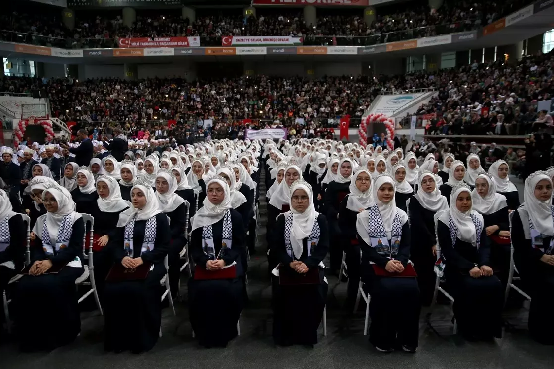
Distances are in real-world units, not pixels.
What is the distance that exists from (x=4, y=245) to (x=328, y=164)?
193 inches

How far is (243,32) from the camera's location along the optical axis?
29337 millimetres

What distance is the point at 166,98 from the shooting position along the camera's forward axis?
2842 centimetres

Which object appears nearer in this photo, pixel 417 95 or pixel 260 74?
pixel 417 95

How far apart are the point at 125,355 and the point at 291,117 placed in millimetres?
23466

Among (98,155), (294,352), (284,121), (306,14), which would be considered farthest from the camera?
(306,14)

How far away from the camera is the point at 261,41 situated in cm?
2803

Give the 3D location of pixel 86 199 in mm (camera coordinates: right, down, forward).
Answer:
(-2414, 187, 5172)

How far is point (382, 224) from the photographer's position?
3768 mm

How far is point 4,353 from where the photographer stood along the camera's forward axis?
3.48 metres

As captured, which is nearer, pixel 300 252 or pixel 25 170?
pixel 300 252

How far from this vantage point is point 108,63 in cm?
3232

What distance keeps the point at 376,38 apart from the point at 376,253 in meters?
26.9

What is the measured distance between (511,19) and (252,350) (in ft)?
73.9

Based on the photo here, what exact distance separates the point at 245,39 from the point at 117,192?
25231 mm

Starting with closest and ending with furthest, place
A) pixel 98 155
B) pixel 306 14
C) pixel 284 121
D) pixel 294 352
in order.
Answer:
pixel 294 352
pixel 98 155
pixel 284 121
pixel 306 14

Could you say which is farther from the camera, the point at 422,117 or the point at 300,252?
the point at 422,117

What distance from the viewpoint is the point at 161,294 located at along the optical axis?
4211 mm

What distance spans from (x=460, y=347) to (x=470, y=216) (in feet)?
3.78

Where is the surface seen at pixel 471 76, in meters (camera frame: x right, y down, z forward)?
(10.62, -5.92, 22.58)

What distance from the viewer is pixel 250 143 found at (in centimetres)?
1851

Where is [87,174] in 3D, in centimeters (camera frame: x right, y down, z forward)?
(-244, -13, 527)

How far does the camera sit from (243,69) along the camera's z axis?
107 ft
